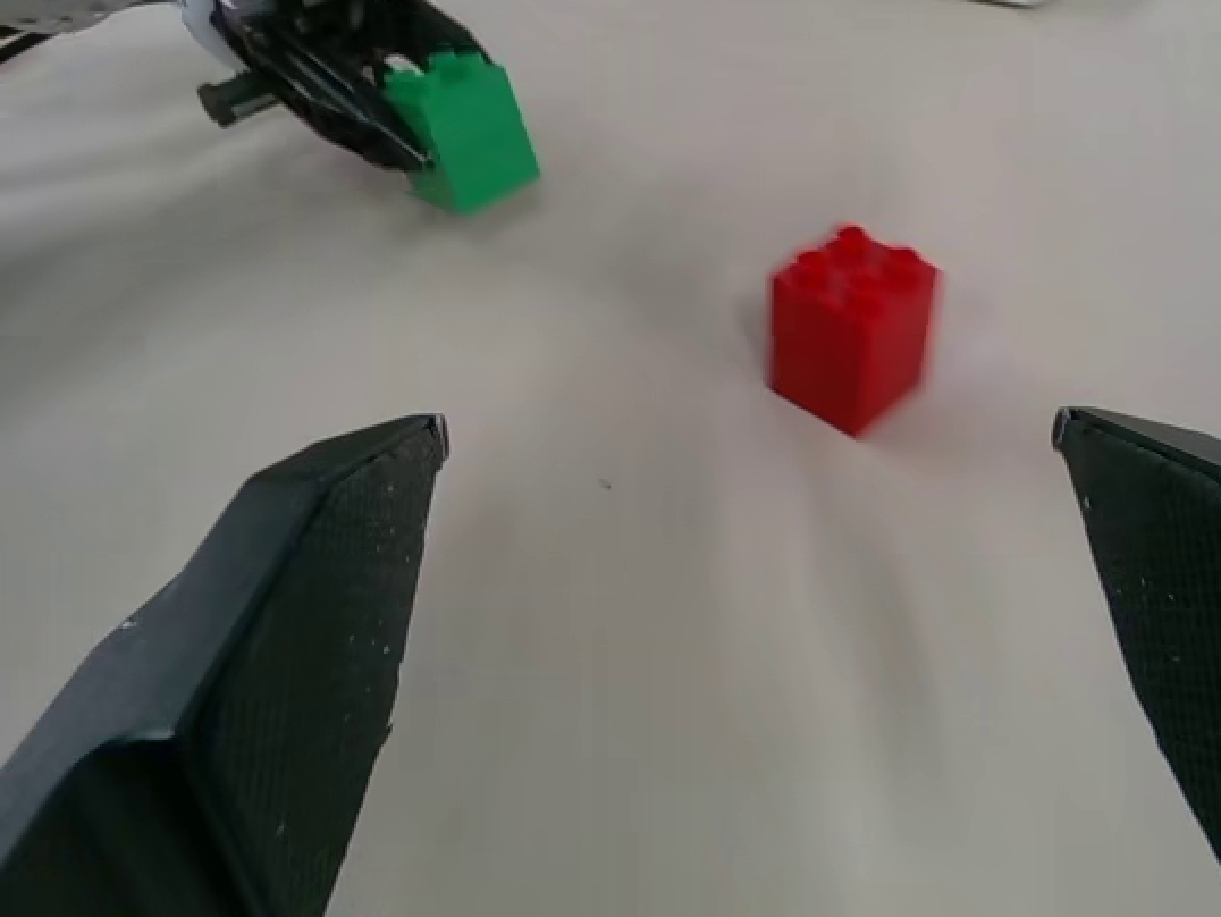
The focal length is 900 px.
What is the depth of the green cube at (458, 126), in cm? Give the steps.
Real size ≈ 5.2 cm
Edges: (435, 58), (485, 204)
Size in pixels = √((485 − 435)² + (204 − 58)²) = 154 px
Depth = focal length × real size ÷ size in pixels = 900 × 5.2 ÷ 154 = 30.4 cm
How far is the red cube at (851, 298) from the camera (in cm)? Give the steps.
Real size ≈ 5.1 cm
Edges: (833, 425), (862, 230)
Size in pixels = √((862 − 833)² + (425 − 230)²) = 197 px
Depth = focal length × real size ÷ size in pixels = 900 × 5.1 ÷ 197 = 23.3 cm
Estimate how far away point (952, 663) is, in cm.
17.9
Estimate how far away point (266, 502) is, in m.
0.071
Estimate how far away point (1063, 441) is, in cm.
10.5
